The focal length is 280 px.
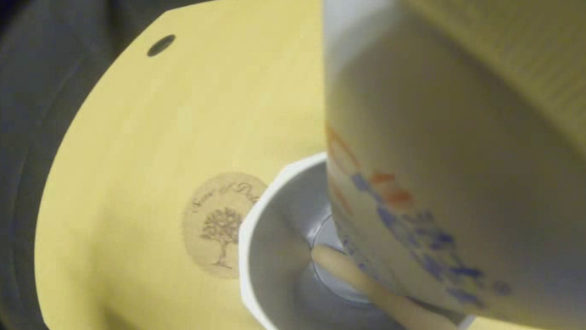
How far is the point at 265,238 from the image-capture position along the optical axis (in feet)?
0.305

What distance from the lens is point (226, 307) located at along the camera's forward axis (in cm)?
18.5

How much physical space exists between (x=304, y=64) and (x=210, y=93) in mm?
105

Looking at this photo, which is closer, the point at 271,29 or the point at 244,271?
the point at 244,271

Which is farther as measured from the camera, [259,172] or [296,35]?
[296,35]

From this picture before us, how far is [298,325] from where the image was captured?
0.262 feet

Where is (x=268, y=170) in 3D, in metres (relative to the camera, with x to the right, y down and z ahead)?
(-0.020, 0.004, 0.221)

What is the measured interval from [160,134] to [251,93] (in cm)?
11.2

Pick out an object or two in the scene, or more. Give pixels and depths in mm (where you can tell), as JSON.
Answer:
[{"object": "large white toothpaste tube", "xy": [504, 155]}, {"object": "round brown coaster", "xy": [222, 223], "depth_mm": 210}, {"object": "white cup", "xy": [287, 299], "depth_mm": 91}]

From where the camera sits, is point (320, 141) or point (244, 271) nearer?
point (244, 271)

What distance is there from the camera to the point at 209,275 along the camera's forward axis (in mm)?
198

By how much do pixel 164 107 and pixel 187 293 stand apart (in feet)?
0.731

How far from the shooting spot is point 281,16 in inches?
12.55

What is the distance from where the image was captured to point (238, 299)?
185mm

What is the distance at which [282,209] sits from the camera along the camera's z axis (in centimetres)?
9.8

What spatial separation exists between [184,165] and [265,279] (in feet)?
0.626

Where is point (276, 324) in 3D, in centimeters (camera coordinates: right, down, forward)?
(-0.9, 5.4, 7.1)

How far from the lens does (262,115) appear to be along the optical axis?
246mm
